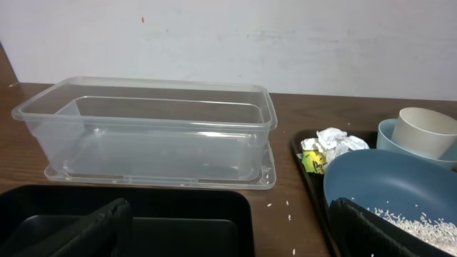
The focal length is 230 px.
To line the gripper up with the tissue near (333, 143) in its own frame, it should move 165 millimetres to the right and 111 millimetres down.
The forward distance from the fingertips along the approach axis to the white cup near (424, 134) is 205 millimetres.
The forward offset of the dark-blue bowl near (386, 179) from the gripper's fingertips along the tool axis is 188 millimetres.
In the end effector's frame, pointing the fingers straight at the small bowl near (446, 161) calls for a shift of 296 millimetres to the right and 106 millimetres down.
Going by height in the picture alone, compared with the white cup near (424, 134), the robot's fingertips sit lower.
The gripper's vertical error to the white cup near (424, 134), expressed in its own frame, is 71 millimetres down.
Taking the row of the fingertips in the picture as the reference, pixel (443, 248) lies below it.
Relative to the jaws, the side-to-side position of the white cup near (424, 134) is 263 millimetres to the right.
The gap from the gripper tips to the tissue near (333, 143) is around 320 millimetres.
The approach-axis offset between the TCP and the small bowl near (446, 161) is 192 millimetres.
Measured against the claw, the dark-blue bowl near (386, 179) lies right.
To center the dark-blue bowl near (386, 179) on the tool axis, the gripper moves 220 millimetres to the right and 133 millimetres down.
